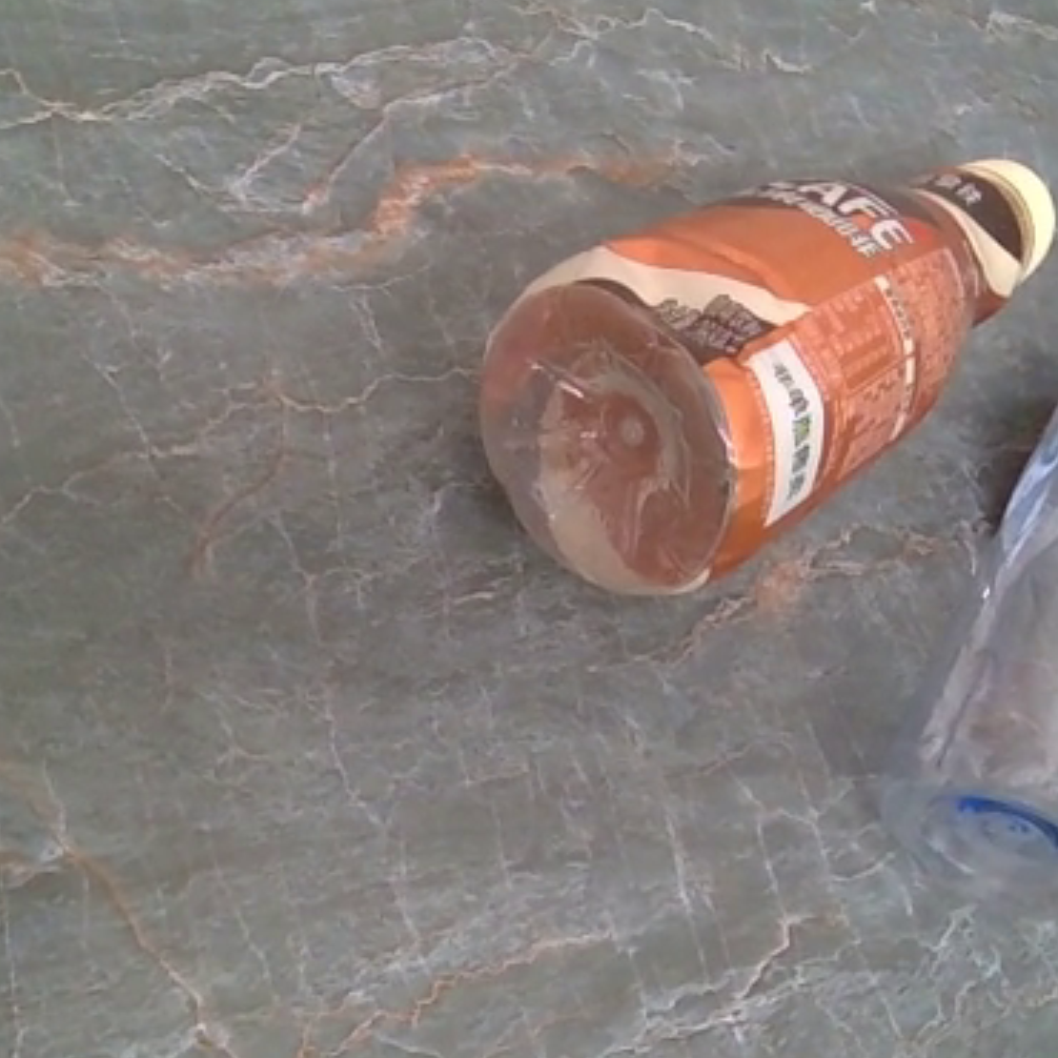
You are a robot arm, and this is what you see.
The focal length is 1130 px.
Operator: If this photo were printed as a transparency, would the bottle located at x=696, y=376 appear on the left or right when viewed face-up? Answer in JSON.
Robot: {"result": "right"}
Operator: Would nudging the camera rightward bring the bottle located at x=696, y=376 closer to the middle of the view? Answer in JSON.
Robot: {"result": "yes"}
